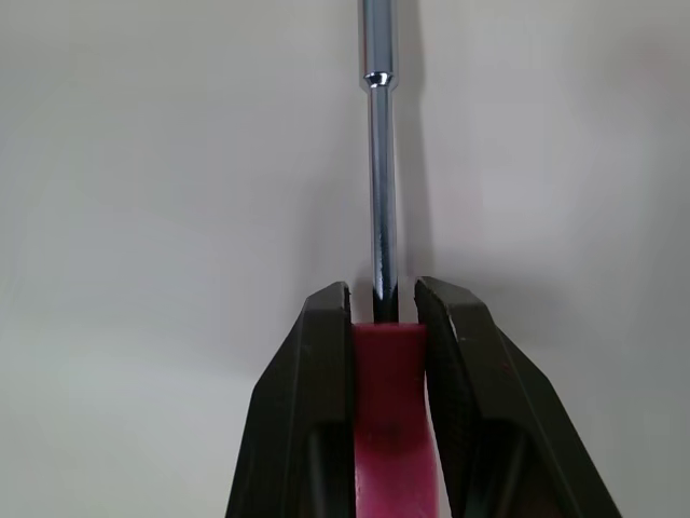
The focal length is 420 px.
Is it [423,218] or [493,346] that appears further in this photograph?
[423,218]

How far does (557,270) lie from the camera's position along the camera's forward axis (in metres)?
0.10

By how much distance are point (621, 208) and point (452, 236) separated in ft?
0.13

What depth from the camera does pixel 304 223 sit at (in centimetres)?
10.1

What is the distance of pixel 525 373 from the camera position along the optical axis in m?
0.07

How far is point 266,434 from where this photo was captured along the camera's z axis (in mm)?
60

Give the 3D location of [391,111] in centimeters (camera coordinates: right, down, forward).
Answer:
(1.1, -3.5, 9.8)

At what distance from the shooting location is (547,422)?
0.06m

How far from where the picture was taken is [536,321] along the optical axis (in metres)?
0.09

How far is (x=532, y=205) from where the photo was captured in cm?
9.6

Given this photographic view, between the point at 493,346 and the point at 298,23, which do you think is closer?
the point at 493,346

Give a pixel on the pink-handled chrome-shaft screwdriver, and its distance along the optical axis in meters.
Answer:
(378, 183), 0.097 meters

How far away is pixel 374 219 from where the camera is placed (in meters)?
0.10

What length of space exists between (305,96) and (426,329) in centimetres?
6.2

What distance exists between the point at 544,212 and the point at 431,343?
0.04 metres

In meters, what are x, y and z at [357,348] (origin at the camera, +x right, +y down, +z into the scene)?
(0.002, 0.017, 0.085)
